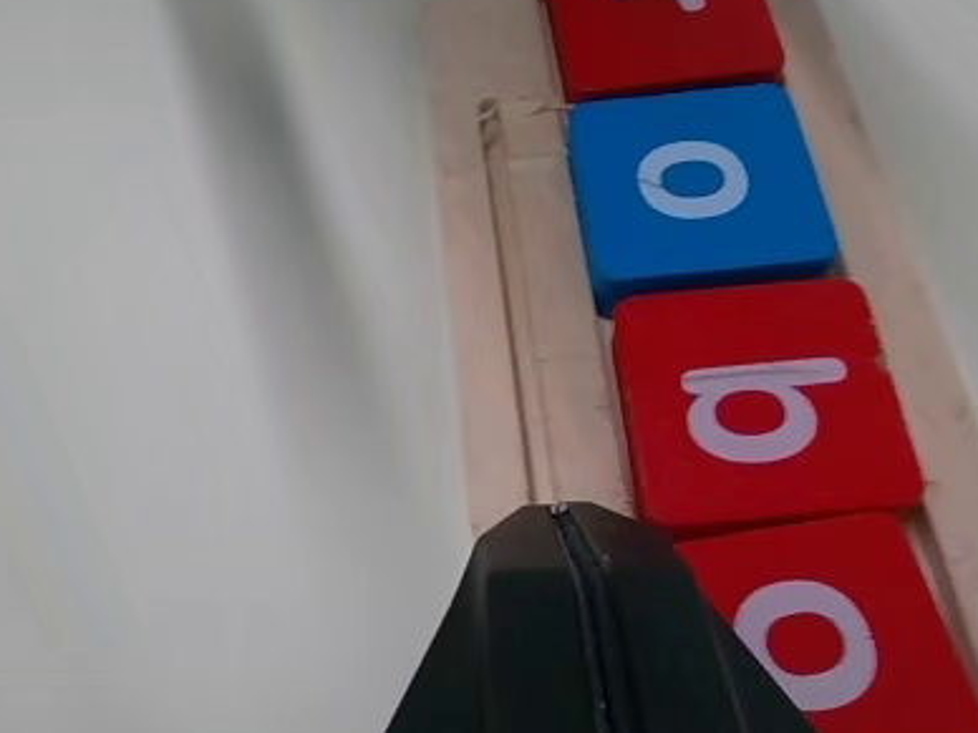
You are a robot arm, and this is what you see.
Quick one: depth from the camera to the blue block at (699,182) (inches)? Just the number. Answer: 5.1
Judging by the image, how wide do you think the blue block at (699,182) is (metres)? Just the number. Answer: 0.031
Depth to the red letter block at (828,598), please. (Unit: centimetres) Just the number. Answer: 10.6
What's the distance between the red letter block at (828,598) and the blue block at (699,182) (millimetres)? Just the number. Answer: 57
